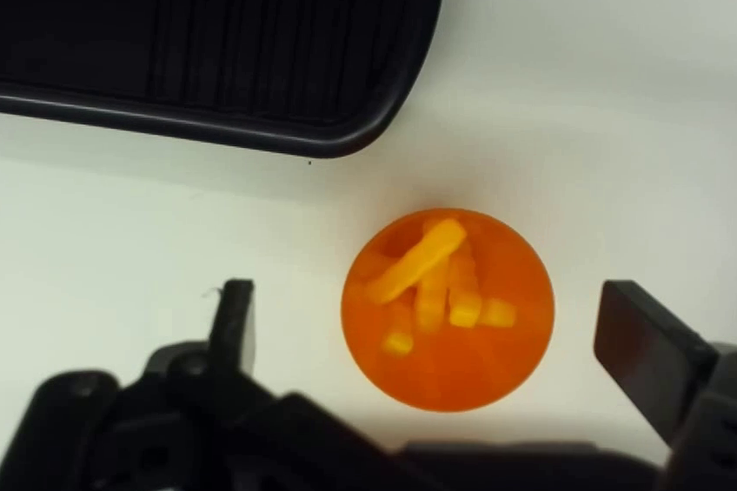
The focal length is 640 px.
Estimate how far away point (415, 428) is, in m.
0.332
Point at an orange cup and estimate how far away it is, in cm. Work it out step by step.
Pixel: (465, 367)
Edge pixels: (341, 310), (554, 310)
Span in pixels = 554 − 341 = 213 px
True span ≈ 9.0 cm
Depth = focal length × true span / span in pixels = 640 × 9.0 / 213 = 27.0 cm
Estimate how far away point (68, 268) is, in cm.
33.8
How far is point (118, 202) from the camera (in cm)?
33.0
